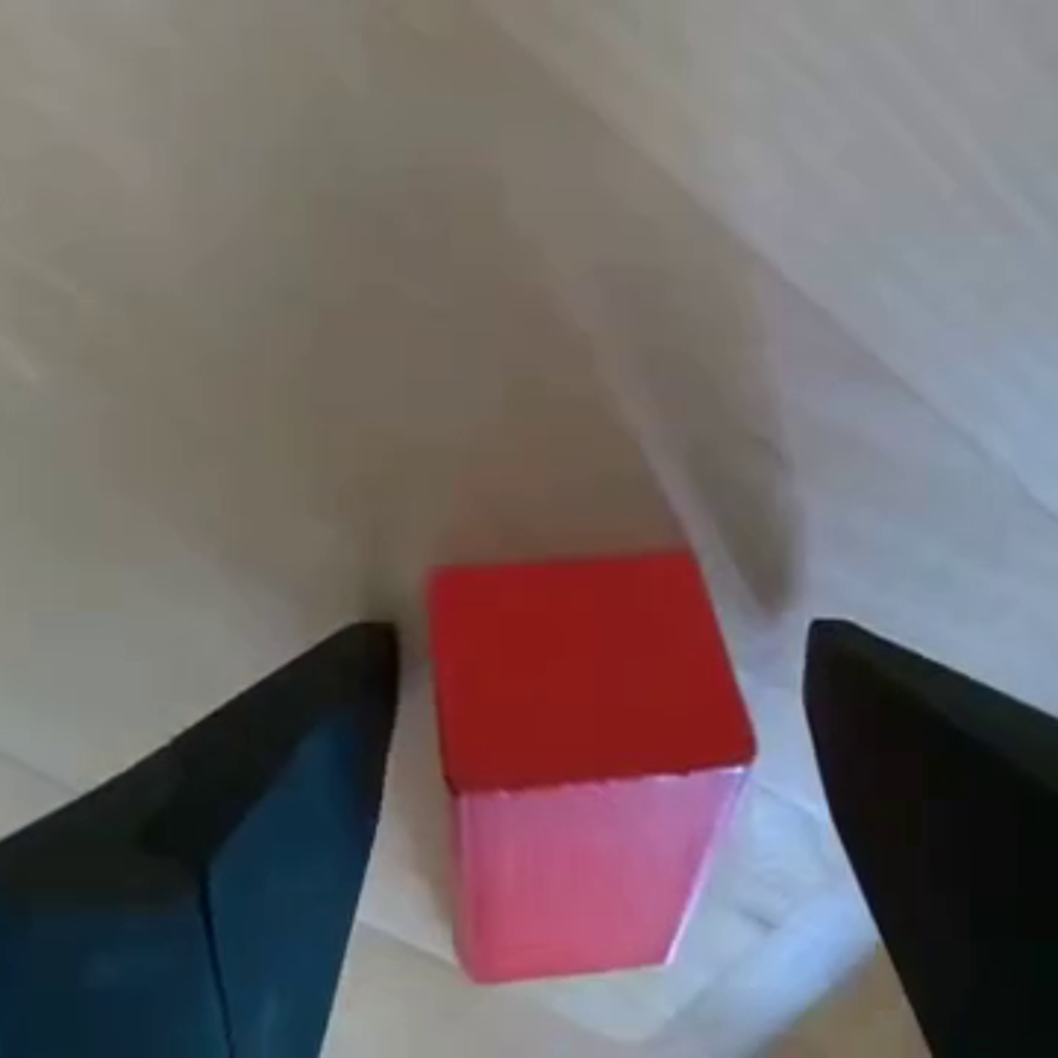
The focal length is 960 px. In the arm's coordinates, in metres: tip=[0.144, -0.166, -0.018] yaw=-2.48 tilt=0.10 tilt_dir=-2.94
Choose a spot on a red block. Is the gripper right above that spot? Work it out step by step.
Red block: at (589, 700)
Where the gripper would land: (586, 687)
Gap right in the picture ≈ -0.003 m
Gap up in the picture ≈ 0.010 m
Picture right, in the arm's axes = (cos(yaw), sin(yaw)) = (cos(-2.48), sin(-2.48)) = (-0.789, -0.614)
Picture up, in the arm's axes = (-sin(yaw), cos(yaw)) = (0.614, -0.789)
Move = gap right · picture right + gap up · picture up = -0.003 · (-0.789, -0.614) + 0.010 · (0.614, -0.789) = (0.009, -0.006) m
New position = tip + move = (0.144, -0.166) + (0.009, -0.006) = (0.153, -0.172) m
Length of the move = √(0.009² + (-0.006)²) = 0.011 m
Lined up (within 0.02 m)? 0.011 < 0.02, so yes
